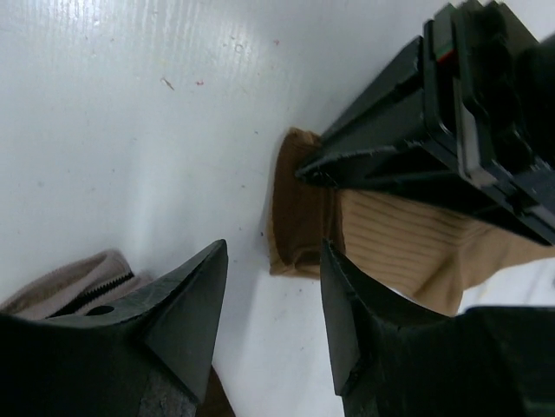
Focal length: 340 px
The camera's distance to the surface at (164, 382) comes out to 3 inches.
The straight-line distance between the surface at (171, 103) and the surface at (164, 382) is 5 inches.
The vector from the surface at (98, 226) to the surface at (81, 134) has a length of 2 inches.
